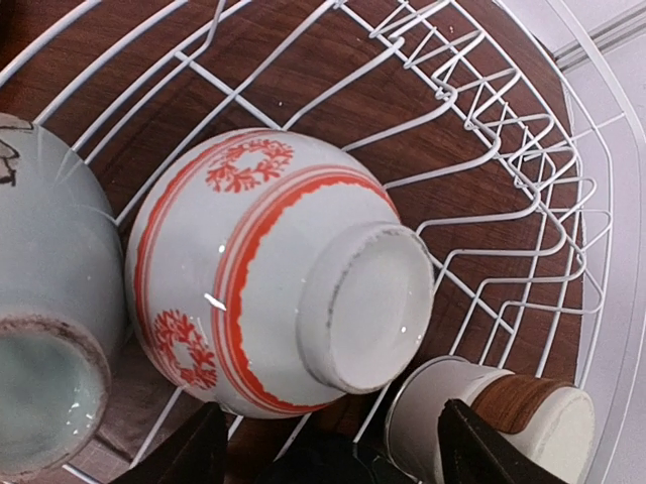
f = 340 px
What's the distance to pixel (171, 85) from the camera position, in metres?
0.165 m
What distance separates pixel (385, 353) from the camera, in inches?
3.6 in
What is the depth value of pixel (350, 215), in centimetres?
8.7 cm
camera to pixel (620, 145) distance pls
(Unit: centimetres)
32.8 cm
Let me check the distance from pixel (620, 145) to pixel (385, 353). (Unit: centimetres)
46.8 cm
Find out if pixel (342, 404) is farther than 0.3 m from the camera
no
